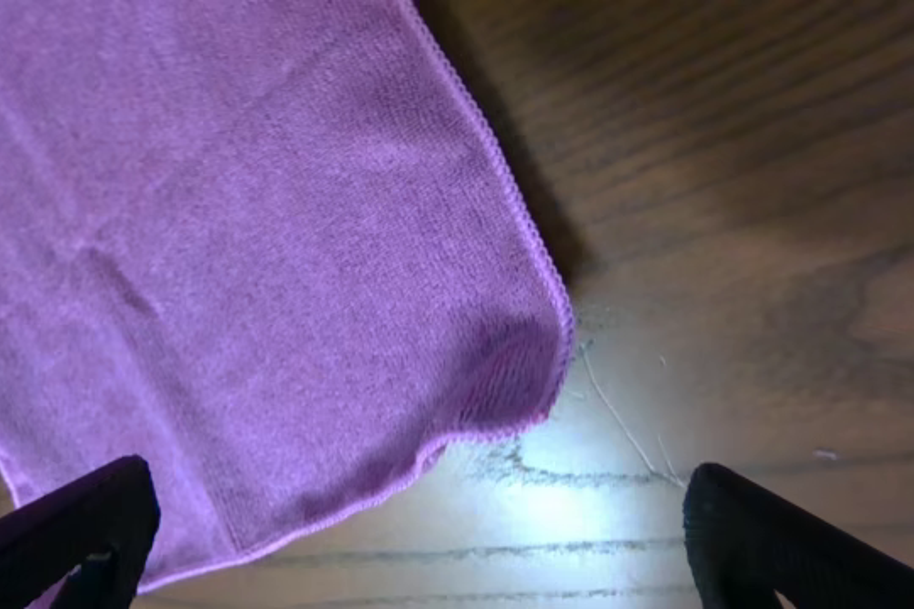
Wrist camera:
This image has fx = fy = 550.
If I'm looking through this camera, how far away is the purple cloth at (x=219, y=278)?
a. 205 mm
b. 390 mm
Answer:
a
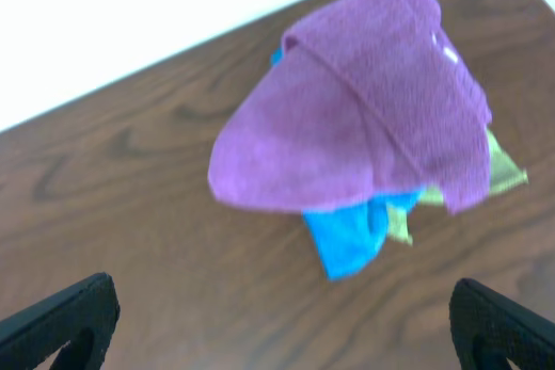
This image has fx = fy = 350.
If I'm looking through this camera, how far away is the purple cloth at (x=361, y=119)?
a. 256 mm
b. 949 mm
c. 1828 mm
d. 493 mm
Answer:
a
